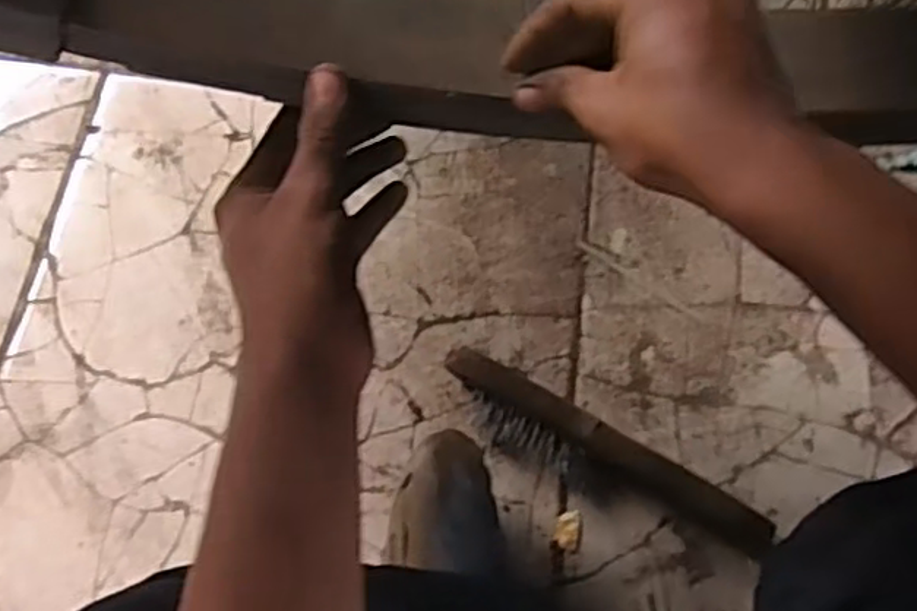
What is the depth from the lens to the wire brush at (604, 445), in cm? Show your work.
Edge pixels: (445, 367), (765, 555)
Real span across the view ≈ 25.7 cm
Span in the image = √((765 − 445)² + (555 − 367)²) = 371 px
Focal length ≈ 850 px
Distance = focal length × real span ÷ span in the image = 850 × 25.7 ÷ 371 = 58.9 cm
